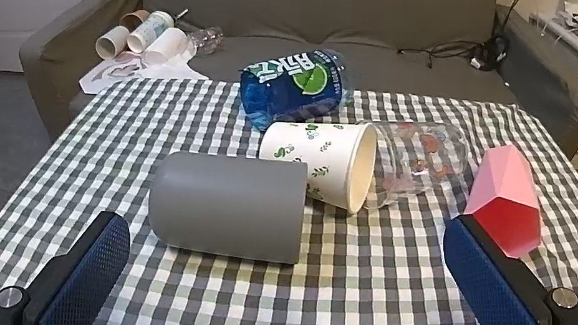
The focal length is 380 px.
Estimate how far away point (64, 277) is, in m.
0.071
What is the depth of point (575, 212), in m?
0.296
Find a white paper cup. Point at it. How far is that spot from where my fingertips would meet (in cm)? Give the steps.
Where the fingertips would meet: at (284, 206), depth ≈ 13.1 cm
White paper cup: at (339, 154), depth ≈ 27.6 cm
Ahead = object depth - fingertip depth = 27.6 - 13.1 = 14.5 cm
Right of the fingertips ≈ 4.0 cm
Down from the fingertips ≈ 0.0 cm
Straight-line distance = √(ahead² + right² + down²) = √(14.5² + 4.0² + 0.0²) = 15.0 cm
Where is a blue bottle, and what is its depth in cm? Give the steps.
Pixel: (301, 87)
Opposite edges: (241, 101), (347, 74)
Apparent span = √((347 - 241)² + (101 - 74)²) = 109 px
Physical span ≈ 11.6 cm
Distance = focal length × physical span / apparent span = 380 × 11.6 / 109 = 40.4 cm
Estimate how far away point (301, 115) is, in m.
0.403
